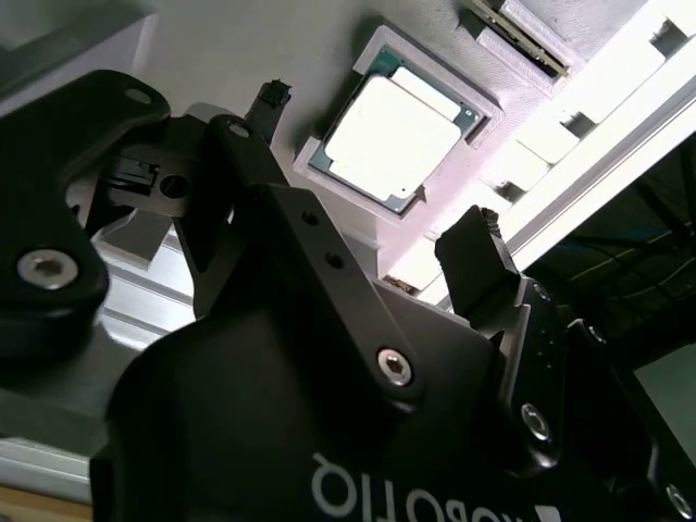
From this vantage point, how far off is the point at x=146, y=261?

17.5 centimeters

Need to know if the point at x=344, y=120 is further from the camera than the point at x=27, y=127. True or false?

True

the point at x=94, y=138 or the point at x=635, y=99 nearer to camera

The point at x=94, y=138

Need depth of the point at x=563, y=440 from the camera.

8.6 centimeters

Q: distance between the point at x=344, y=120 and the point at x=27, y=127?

11.1 centimeters

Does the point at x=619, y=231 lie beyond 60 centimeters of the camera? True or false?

True

